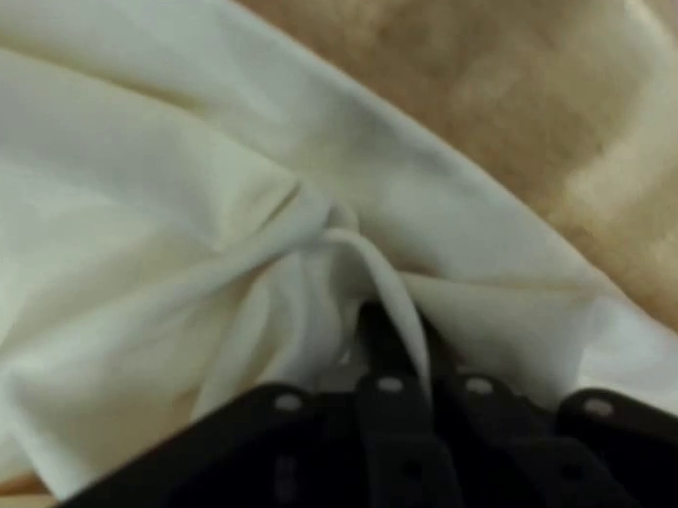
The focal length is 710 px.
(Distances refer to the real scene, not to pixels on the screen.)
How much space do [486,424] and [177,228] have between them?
78mm

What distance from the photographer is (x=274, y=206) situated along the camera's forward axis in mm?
151

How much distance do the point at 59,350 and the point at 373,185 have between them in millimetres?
83

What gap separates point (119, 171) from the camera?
0.147 metres

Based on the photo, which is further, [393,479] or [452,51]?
[452,51]

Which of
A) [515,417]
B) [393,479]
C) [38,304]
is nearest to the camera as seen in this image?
[393,479]

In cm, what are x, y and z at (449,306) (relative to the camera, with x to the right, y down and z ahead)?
(2.3, 1.1, 15.4)

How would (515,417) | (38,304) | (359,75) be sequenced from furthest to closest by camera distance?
(38,304) > (359,75) > (515,417)

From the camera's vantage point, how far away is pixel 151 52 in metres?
0.140

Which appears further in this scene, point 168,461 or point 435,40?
point 435,40

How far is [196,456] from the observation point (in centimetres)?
10.1

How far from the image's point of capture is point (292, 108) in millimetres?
144

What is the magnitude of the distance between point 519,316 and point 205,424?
73mm

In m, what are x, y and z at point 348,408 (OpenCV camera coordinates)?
(0.002, 0.028, 0.127)

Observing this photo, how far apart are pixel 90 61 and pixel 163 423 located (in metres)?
0.086

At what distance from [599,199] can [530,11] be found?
44 mm

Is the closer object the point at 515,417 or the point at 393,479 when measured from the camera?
the point at 393,479

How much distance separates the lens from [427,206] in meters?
0.152

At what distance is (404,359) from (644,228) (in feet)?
0.196

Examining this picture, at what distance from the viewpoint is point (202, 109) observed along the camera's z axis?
0.479 ft

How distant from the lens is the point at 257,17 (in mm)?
134

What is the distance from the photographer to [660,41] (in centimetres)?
13.5

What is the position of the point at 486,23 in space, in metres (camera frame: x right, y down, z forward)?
(0.026, -0.042, 0.134)
